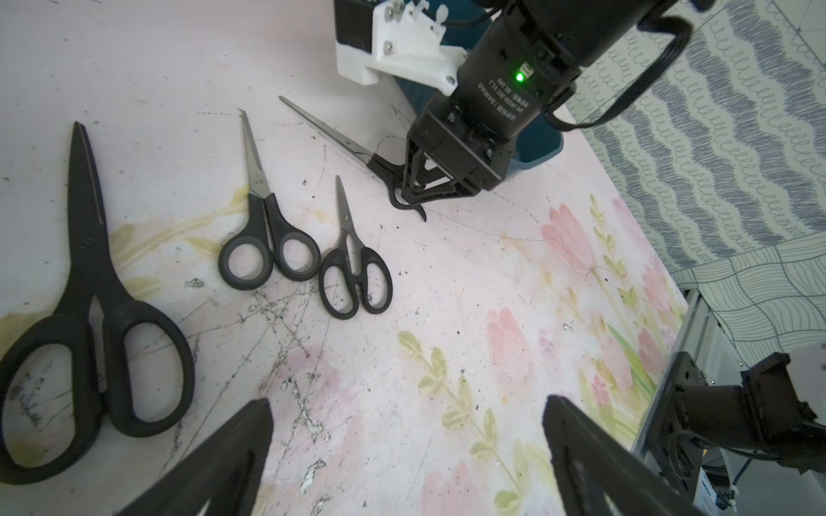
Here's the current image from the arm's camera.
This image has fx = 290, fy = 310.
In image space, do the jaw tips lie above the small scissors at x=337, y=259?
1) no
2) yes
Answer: 1) no
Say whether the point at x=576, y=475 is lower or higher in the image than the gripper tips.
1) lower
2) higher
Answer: 1) lower
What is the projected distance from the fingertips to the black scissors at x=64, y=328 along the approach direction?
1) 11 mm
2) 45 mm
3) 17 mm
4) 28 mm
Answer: 2) 45 mm
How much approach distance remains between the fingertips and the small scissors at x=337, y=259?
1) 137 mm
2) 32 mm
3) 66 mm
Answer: 1) 137 mm
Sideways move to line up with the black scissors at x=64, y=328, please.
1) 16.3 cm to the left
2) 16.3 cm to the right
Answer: 1) 16.3 cm to the left
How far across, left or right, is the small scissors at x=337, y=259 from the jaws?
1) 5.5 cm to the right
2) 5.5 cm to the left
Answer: 2) 5.5 cm to the left
